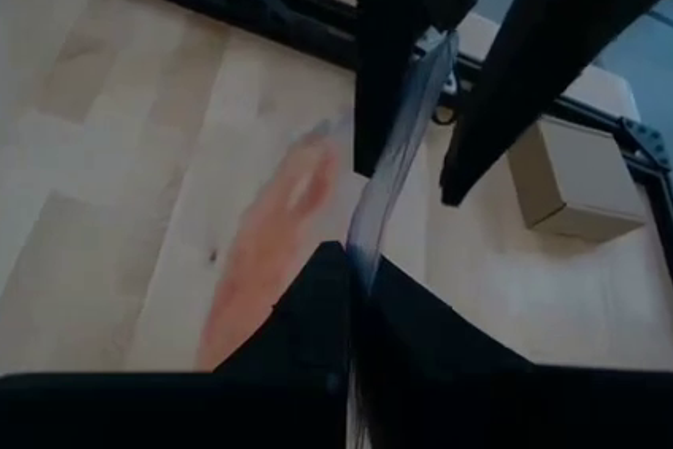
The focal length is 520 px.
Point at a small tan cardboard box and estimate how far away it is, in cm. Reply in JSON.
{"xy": [578, 194], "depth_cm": 48.3}
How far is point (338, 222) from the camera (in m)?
0.43
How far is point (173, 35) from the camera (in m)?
0.48
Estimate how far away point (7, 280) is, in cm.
32.5
